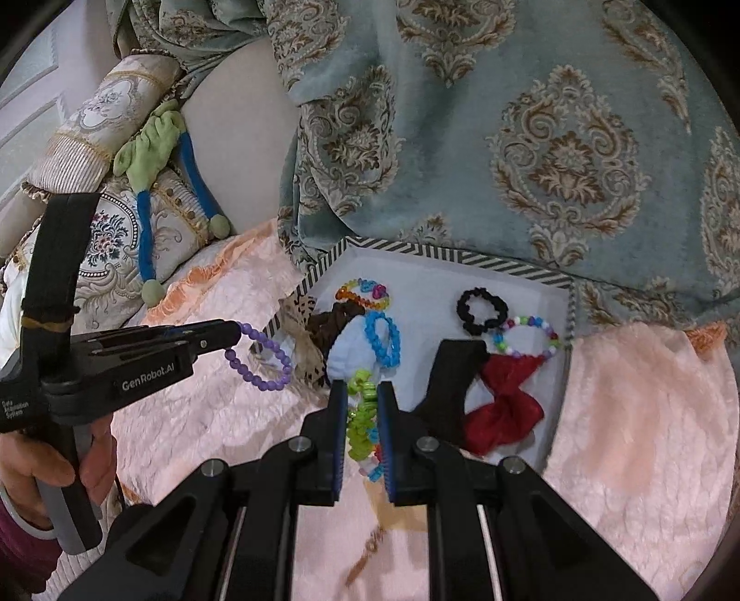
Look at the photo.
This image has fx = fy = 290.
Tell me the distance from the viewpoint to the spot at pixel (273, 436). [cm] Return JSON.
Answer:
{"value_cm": 26.5}
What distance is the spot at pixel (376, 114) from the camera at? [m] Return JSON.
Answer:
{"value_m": 0.351}
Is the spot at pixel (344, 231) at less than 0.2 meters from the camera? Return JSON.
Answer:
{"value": false}
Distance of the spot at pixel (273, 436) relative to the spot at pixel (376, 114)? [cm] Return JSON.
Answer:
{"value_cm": 45.3}
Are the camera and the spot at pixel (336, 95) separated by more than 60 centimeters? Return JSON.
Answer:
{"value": false}
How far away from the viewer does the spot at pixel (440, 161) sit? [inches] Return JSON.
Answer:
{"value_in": 12.6}
